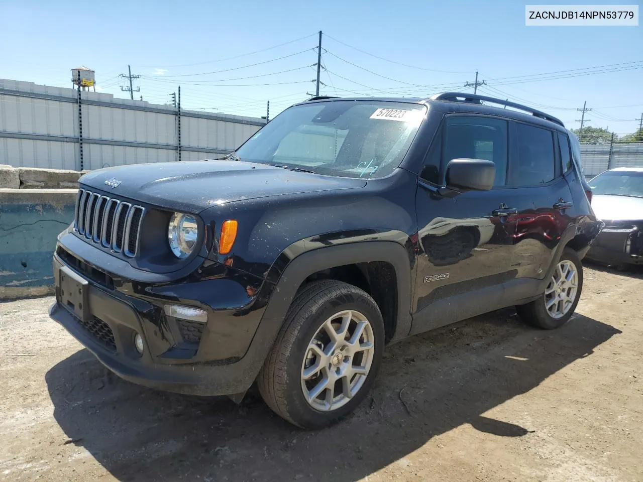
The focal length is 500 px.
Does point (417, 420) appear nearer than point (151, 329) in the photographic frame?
No

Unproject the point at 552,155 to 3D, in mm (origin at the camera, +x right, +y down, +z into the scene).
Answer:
(2147, -790, 4656)

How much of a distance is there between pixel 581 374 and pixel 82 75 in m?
21.5

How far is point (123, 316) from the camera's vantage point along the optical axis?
245 centimetres

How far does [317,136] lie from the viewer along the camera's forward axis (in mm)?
3797

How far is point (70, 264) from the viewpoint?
2.97m

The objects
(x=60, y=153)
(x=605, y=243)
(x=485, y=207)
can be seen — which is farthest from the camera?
(x=60, y=153)

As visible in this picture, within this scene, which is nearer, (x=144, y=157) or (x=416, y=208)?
(x=416, y=208)

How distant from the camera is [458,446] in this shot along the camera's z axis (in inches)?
113

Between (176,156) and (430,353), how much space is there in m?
13.3

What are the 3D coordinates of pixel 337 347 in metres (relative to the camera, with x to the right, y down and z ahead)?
(0.09, 0.61, 2.89)

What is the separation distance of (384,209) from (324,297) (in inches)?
26.4

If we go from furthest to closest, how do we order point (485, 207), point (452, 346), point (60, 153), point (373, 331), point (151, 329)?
1. point (60, 153)
2. point (452, 346)
3. point (485, 207)
4. point (373, 331)
5. point (151, 329)

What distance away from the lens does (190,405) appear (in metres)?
3.08

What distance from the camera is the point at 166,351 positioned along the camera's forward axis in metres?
2.40

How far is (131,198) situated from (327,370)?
1.44m

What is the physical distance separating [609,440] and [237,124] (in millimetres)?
15735

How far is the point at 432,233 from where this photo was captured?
3.24m

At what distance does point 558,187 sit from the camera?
4586 millimetres

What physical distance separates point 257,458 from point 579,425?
80.9 inches

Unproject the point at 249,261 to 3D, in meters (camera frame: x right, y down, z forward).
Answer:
(-0.34, 0.10, 2.40)

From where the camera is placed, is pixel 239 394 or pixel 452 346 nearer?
pixel 239 394

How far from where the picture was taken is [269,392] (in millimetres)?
2682
